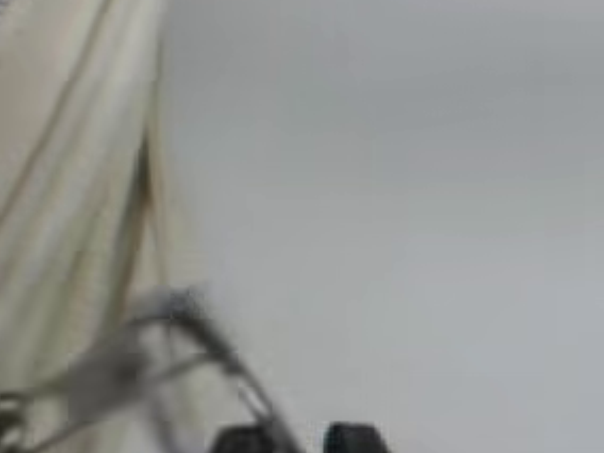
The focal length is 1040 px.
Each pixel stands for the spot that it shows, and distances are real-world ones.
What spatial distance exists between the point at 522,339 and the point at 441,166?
47mm

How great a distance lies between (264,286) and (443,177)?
0.052m

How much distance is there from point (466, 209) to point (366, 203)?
0.97 inches

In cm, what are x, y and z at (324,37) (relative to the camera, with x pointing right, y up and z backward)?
(0.6, 5.0, -27.4)

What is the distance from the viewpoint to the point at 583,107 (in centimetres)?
26.8

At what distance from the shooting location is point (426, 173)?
26.2 cm

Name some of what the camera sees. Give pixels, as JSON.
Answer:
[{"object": "track", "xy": [49, 198]}]

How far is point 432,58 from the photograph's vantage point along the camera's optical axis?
0.272 m

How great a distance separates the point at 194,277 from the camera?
253 mm

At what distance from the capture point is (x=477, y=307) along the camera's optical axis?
252 mm

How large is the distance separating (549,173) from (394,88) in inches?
1.75

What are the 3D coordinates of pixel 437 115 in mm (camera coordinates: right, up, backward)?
(34, 28, -267)

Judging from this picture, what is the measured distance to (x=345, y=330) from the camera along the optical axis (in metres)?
0.250

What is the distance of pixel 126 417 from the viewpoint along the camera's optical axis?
0.242m

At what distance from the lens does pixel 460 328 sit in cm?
25.0
